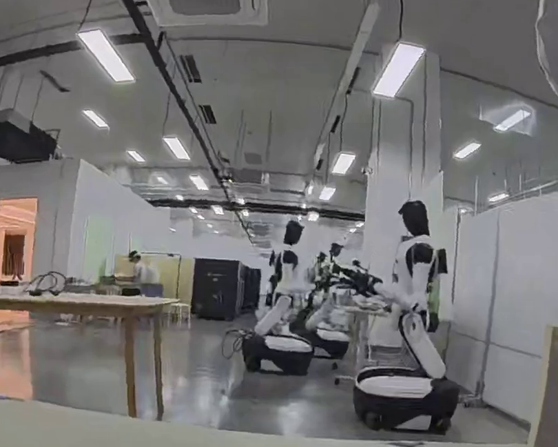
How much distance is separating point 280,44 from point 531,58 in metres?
4.125

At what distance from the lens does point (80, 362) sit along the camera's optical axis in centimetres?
378.5

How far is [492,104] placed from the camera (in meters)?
6.961

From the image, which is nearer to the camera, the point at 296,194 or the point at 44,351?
the point at 44,351

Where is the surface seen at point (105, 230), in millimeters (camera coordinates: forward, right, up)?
(8020, -3709, 11)

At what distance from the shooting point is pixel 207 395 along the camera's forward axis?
289.6 cm

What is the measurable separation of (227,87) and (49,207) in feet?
13.918

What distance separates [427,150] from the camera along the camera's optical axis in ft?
20.296

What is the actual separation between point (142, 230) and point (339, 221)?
461.8cm

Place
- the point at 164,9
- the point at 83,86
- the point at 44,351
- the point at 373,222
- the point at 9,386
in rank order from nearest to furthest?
the point at 9,386 → the point at 164,9 → the point at 44,351 → the point at 373,222 → the point at 83,86

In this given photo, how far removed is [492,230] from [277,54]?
16.878 feet

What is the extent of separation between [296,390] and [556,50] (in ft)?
10.187

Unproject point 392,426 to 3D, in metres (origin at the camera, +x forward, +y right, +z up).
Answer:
(2.213, 0.747, -1.284)

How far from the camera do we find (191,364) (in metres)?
4.024

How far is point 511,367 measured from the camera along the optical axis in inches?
103.72

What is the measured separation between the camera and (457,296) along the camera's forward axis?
3765 mm

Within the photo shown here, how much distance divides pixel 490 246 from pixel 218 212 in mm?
6829

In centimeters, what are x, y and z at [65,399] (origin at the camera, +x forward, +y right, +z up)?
(246.0, -165.2, -121.4)

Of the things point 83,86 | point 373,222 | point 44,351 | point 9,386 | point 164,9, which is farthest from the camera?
point 83,86

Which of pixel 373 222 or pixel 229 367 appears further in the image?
pixel 373 222

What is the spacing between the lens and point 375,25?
568.0 cm

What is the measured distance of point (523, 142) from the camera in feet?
25.078
